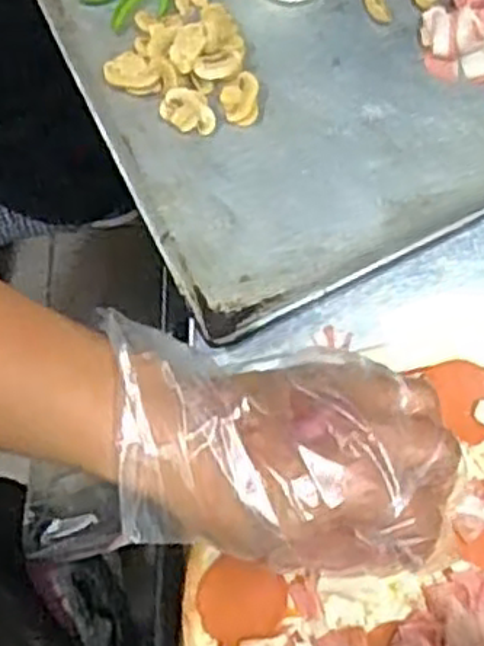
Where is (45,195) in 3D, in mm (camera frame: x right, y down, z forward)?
(-241, -160, 1102)

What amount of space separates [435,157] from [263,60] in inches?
5.06

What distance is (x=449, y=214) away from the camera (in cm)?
50.7

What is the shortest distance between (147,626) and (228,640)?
0.258 ft

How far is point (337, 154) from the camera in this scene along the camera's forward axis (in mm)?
529

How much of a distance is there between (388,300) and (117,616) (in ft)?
0.77

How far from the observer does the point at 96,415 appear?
0.35 meters

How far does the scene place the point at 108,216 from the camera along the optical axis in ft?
3.73

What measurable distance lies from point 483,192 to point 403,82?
0.304 ft

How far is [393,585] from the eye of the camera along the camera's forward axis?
0.44 meters

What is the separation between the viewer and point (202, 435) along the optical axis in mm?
362

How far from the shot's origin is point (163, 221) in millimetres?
518

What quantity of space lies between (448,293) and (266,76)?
18.1cm

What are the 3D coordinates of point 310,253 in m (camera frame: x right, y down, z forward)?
(0.040, -0.041, 0.503)

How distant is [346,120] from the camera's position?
53.4cm

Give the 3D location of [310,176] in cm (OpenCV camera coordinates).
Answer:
(4.2, -9.0, 52.4)

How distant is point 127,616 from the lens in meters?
0.52

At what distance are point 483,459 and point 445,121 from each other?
8.31 inches
